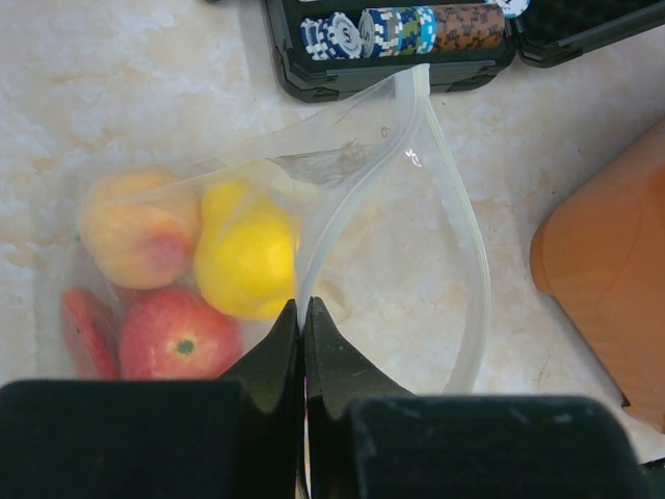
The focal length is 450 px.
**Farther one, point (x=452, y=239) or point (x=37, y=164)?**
point (x=452, y=239)

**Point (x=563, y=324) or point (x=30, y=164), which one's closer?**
point (x=30, y=164)

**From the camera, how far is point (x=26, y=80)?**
13.2 in

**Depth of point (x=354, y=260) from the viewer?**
15.1 in

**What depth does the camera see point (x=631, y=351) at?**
14.6 in

